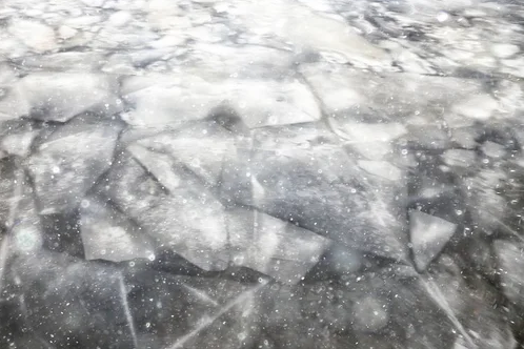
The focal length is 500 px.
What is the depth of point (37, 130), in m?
3.180
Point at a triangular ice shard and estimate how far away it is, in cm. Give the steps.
Location: (428, 237)
Edges: (421, 270), (432, 216)
Size in the image = √((432 − 421)² + (270 − 216)²) = 55 px
True size ≈ 28.8 cm
Distance from the camera = focal length × true size ÷ size in the image = 500 × 28.8 ÷ 55 = 261.8 cm
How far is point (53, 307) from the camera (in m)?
2.296
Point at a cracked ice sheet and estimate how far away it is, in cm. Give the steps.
Location: (215, 95)
Edges: (122, 95), (318, 105)
Size in the image = √((318 − 122)² + (105 − 95)²) = 196 px
True size ≈ 136.0 cm
Distance from the camera = focal length × true size ÷ size in the image = 500 × 136.0 ÷ 196 = 346.9 cm
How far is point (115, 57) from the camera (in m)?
3.931
